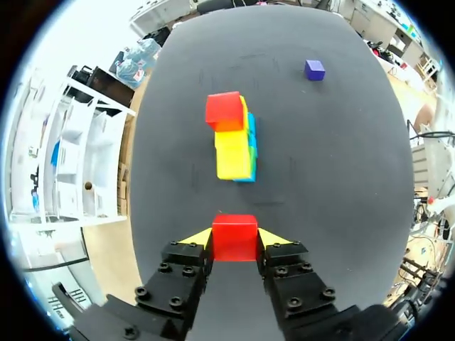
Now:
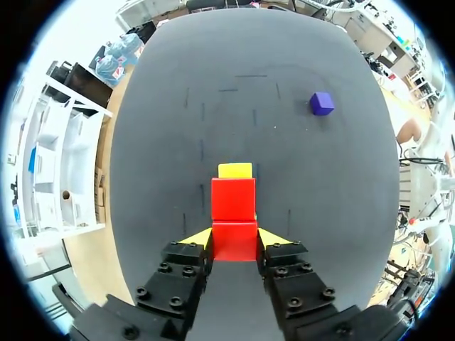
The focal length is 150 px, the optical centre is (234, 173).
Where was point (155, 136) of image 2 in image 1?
[174, 107]
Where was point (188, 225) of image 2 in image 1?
[197, 177]
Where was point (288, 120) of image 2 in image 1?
[286, 85]
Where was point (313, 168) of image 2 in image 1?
[312, 122]
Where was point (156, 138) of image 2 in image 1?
[174, 108]
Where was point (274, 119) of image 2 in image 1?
[273, 85]
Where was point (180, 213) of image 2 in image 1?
[192, 166]
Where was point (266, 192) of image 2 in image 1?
[269, 142]
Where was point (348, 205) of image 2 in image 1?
[355, 161]
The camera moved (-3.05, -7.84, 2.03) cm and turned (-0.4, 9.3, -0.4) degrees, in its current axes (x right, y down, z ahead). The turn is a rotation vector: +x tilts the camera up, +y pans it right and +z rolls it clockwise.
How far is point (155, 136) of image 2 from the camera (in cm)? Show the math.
In image 1: (174, 107)
Lens distortion: too large to triangulate
Depth ≈ 23.6 cm
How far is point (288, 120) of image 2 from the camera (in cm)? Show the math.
In image 1: (286, 85)
Lens distortion: too large to triangulate
Depth ≈ 22.3 cm
